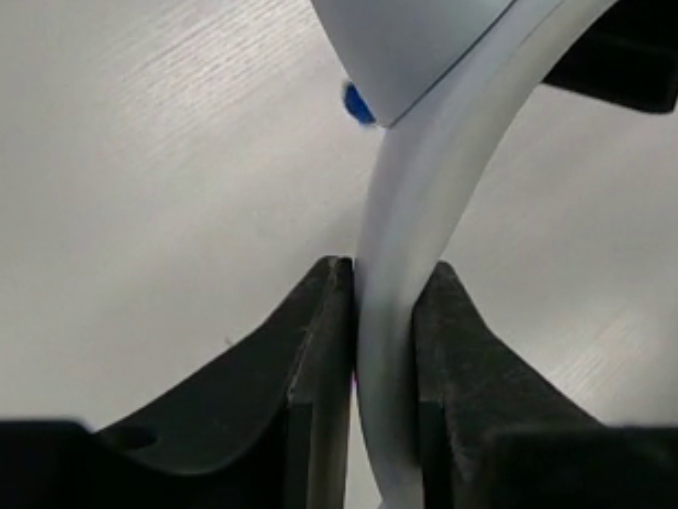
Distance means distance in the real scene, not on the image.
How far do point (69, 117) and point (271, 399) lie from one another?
37.6 cm

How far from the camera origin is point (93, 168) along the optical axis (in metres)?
0.43

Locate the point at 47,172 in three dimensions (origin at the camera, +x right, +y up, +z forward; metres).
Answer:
(-0.141, 0.040, 0.431)

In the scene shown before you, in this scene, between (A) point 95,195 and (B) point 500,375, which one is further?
(A) point 95,195

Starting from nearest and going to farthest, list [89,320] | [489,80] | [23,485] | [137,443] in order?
1. [23,485]
2. [137,443]
3. [489,80]
4. [89,320]

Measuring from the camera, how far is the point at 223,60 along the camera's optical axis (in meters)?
0.45

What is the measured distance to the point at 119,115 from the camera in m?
0.44

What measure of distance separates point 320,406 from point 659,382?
418 mm

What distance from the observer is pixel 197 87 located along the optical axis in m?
0.44

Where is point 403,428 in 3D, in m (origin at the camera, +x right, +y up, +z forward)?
(0.010, -0.026, 0.130)

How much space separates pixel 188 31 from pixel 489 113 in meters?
0.36

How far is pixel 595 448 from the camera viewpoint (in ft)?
0.11

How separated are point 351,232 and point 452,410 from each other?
0.37 m

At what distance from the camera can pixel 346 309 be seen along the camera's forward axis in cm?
13.0

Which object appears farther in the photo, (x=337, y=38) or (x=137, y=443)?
(x=337, y=38)

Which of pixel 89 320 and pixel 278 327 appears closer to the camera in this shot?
pixel 278 327

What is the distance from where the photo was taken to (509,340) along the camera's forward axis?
460mm

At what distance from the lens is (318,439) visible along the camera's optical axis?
0.09m

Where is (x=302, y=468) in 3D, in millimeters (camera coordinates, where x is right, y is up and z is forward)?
(-3, -20, 86)

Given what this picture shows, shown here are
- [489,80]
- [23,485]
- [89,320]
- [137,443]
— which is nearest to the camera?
[23,485]

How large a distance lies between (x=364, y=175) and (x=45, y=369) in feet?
0.59

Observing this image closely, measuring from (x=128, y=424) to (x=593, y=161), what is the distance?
42.8cm

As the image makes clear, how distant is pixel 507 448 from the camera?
0.115 feet
